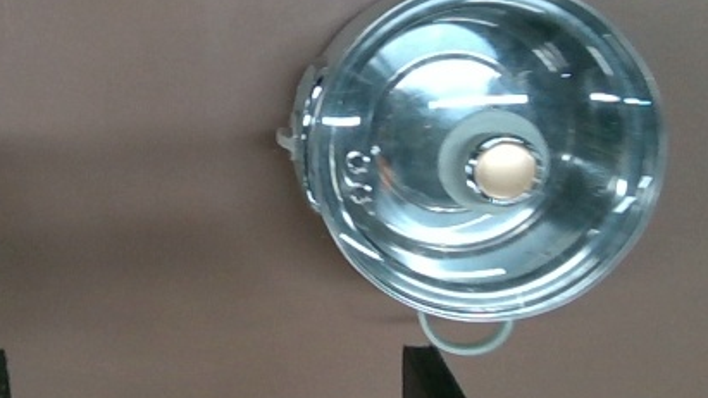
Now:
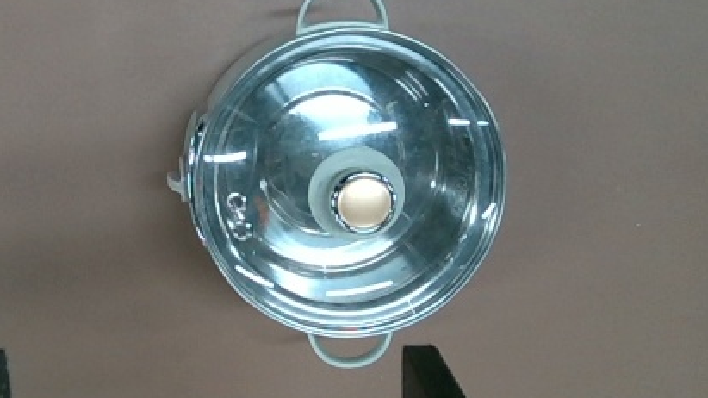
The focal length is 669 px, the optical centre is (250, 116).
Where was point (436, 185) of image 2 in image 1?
[572, 164]
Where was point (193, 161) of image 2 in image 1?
[310, 117]
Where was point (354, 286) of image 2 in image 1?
[473, 268]
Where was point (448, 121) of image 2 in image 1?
[590, 96]
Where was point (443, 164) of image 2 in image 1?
[580, 143]
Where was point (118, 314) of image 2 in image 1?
[208, 277]
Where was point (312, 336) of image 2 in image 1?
[424, 317]
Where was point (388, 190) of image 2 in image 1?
[533, 157]
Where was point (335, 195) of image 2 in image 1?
[470, 161]
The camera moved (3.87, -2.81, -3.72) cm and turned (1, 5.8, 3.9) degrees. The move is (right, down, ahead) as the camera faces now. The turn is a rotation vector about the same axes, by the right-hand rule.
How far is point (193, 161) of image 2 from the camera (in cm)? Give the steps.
Same point in image 1: (310, 117)
Lens distortion: small
Corrected for the turn = (310, 117) rotated by (-1, -5.8, -3.9) degrees = (242, 127)
Shift in x = 242 - 193 = 49 px
Pixels from centre = 242 - 250 = -8 px
Depth = (focal length * move right - pixels from centre * move ahead) / shift = (669 * 3.87 - (-8) * (-3.72)) / 49 = (2589.03 - 29.76) / 49 = 2559.27 / 49 = 52.2 cm
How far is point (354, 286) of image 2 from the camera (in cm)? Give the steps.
Same point in image 1: (473, 268)
Lens distortion: small
Corrected for the turn = (473, 268) rotated by (-1, -5.8, -3.9) degrees = (411, 263)
Shift in x = 411 - 354 = 57 px
Pixels from centre = 411 - 250 = 161 px
Depth = (focal length * move right - pixels from centre * move ahead) / shift = (669 * 3.87 - 161 * (-3.72)) / 57 = (2589.03 - (-598.92)) / 57 = 3187.95 / 57 = 55.9 cm
